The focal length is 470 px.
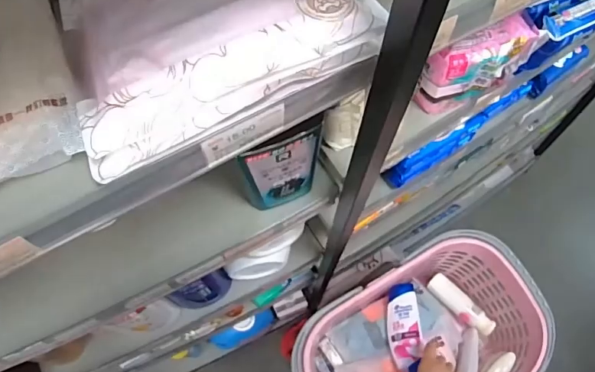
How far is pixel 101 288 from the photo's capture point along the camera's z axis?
0.47 metres

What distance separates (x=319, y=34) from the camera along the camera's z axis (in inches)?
9.66

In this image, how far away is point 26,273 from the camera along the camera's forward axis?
0.44 m

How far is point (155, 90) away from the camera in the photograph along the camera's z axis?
0.23 metres

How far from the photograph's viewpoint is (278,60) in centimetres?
24.3

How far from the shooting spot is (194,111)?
0.826 ft

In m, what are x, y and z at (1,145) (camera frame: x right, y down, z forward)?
(-0.165, -0.017, 0.225)

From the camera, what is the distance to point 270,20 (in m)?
0.24

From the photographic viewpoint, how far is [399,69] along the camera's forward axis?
252mm

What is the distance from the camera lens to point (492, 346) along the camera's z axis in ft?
2.81
